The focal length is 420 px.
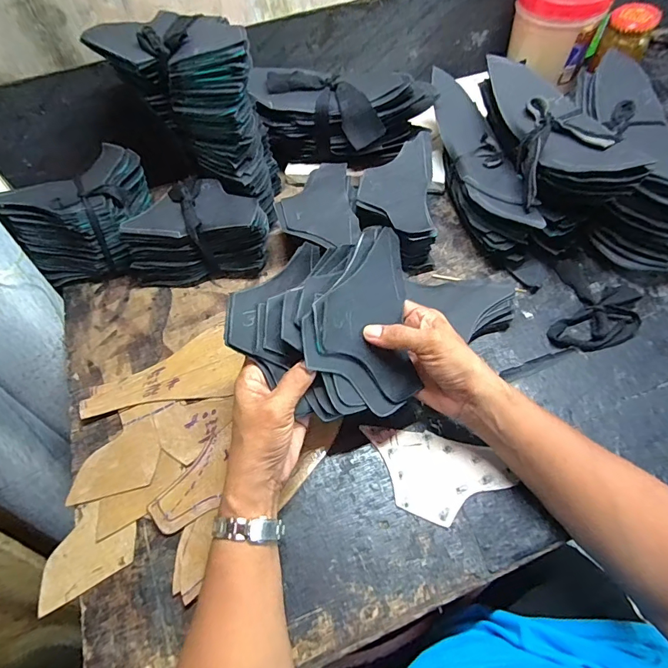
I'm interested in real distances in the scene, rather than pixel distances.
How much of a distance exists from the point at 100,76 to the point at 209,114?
0.225 m

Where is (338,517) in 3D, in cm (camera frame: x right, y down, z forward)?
(0.4, 16.3, 37.0)

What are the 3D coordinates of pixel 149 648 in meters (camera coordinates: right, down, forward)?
(-0.145, 0.247, 0.327)

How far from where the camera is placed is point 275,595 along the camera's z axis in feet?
1.020

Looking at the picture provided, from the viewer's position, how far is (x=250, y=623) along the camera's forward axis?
28.9 cm

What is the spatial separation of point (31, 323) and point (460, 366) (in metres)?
0.463

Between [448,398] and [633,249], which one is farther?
[633,249]

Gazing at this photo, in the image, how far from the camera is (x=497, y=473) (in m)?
0.376

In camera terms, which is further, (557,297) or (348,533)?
(557,297)

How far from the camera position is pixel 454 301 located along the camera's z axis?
0.444 metres

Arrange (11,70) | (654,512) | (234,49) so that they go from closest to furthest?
1. (654,512)
2. (234,49)
3. (11,70)

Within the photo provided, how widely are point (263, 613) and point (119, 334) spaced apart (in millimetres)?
345

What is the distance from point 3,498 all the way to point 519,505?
569 millimetres

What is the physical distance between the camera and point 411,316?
0.373 metres

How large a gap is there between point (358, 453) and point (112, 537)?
0.233 metres

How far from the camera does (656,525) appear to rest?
29.3 cm

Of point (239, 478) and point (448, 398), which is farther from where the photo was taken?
point (448, 398)

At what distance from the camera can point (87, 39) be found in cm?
43.8

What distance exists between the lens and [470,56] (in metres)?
0.698

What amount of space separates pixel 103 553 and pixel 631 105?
27.93 inches

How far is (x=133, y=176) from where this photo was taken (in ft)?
1.684

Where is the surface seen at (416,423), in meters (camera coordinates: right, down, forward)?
(0.081, 0.088, 0.410)

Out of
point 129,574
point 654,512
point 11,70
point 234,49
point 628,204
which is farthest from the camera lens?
point 11,70
